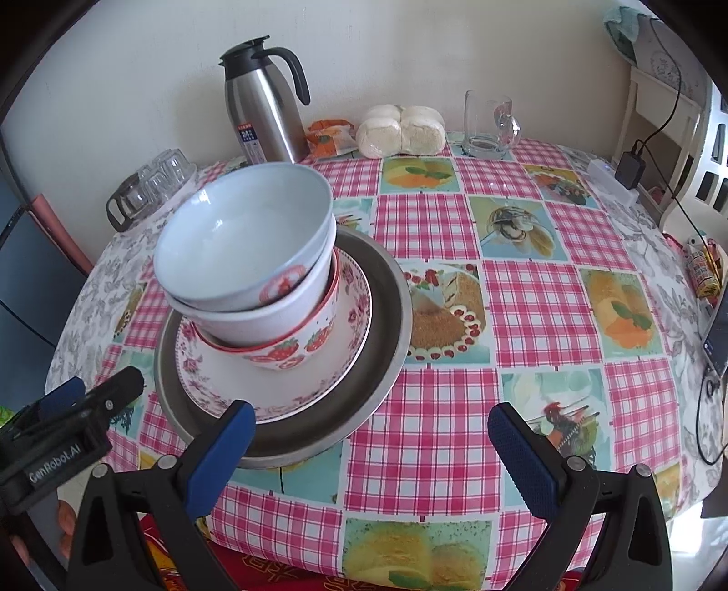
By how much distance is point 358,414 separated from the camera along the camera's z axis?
163mm

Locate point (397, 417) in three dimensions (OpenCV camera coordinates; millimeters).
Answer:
(23, 79, 217)

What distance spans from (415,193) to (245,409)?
35.5 centimetres

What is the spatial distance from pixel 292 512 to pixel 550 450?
0.201 meters

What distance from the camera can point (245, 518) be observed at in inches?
7.05

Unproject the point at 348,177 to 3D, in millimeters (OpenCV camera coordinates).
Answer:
(-33, -226, 400)

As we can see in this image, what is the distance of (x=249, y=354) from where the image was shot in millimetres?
156

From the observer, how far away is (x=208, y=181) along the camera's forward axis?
506 millimetres

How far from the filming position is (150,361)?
0.279m

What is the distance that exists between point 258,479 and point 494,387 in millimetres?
218

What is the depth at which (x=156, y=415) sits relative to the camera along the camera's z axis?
0.235 metres

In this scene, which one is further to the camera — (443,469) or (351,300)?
(351,300)

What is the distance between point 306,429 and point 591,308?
303mm

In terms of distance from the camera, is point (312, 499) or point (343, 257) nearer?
point (312, 499)

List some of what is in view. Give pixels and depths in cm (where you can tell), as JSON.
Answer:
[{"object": "floral plate", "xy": [346, 318], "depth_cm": 23.1}, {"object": "wide metal dish", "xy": [387, 318], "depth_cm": 20.5}, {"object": "steel thermos jug", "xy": [269, 105], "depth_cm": 35.2}, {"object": "glass mug", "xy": [489, 123]}, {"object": "orange snack packet", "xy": [330, 137], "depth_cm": 41.9}]

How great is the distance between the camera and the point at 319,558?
160 millimetres

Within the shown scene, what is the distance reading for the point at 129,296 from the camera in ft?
1.167
